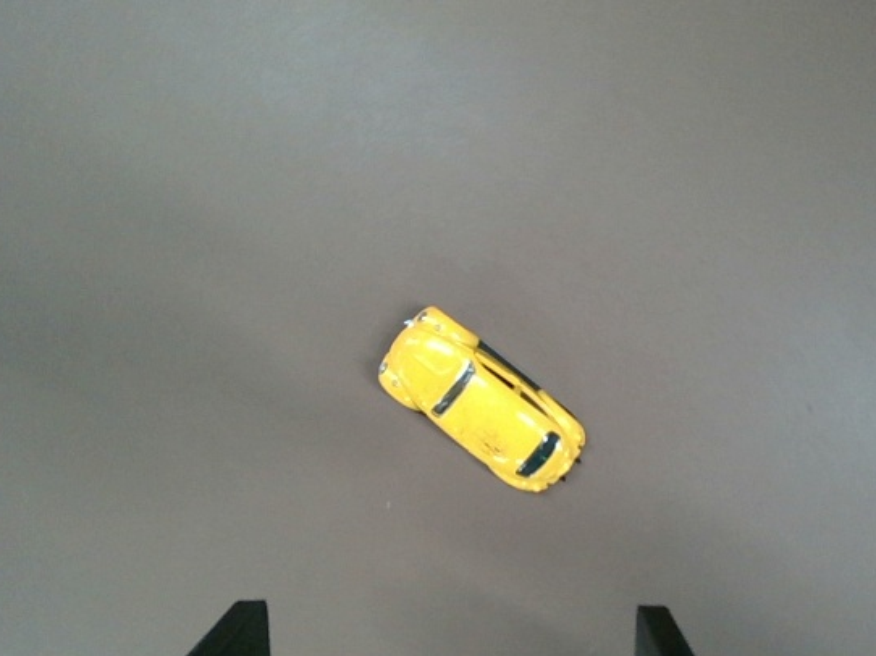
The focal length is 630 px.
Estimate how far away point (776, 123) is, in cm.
29.6
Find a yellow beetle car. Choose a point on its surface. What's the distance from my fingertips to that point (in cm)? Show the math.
Where the fingertips would meet: at (457, 617), depth ≈ 16.4 cm
Yellow beetle car: at (438, 370), depth ≈ 29.0 cm
Forward = object depth − fingertip depth = 29.0 − 16.4 = 12.6 cm
Right of the fingertips ≈ -1.7 cm
Down from the fingertips ≈ -6.9 cm
Straight-line distance = √(forward² + right² + down²) = √(12.6² + (-1.7)² + (-6.9)²) = 14.5 cm
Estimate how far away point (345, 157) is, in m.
0.305
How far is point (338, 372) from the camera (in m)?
0.320
